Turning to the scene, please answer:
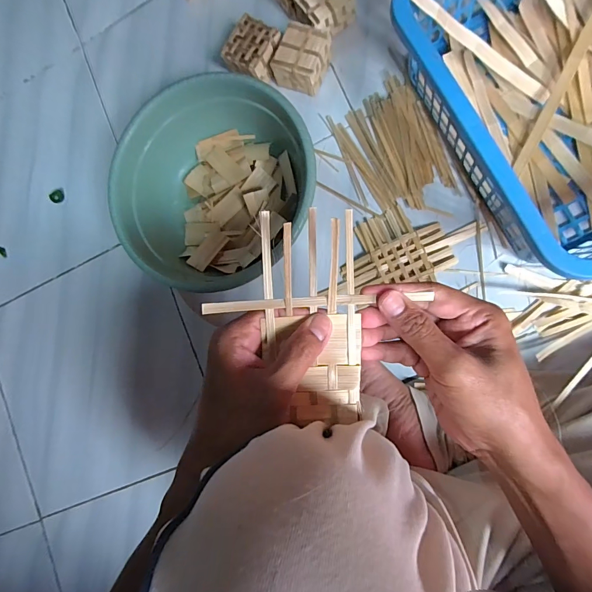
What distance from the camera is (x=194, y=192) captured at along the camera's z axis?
0.598 m

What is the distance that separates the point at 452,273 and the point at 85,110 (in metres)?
0.695

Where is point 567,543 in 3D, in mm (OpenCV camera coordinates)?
(183, 167, 240)

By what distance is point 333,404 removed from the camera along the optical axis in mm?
259

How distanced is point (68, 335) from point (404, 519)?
697 mm

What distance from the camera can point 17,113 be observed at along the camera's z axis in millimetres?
687

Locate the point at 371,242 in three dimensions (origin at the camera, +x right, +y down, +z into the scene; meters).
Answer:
(0.114, -0.081, 0.539)

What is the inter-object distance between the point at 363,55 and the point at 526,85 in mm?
238

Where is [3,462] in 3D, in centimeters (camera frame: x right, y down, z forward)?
(-57.2, 32.6, 69.6)

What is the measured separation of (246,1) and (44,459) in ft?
2.917

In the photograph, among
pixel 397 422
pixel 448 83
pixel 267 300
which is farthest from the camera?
pixel 397 422

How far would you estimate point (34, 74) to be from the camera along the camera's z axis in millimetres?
688

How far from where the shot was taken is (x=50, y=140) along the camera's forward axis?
2.165 feet

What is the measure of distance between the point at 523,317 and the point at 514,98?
307 millimetres

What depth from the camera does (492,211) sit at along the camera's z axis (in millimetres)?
501

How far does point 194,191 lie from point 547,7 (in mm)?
556

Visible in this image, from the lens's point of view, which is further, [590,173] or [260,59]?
[260,59]

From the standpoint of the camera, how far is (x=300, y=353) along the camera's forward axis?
0.229 metres

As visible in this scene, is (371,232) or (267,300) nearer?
(267,300)

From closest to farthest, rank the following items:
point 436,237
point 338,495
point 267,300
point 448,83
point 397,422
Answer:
point 338,495
point 267,300
point 448,83
point 397,422
point 436,237

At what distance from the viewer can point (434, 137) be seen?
0.528m

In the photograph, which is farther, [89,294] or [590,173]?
[89,294]

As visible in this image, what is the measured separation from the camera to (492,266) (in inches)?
20.11
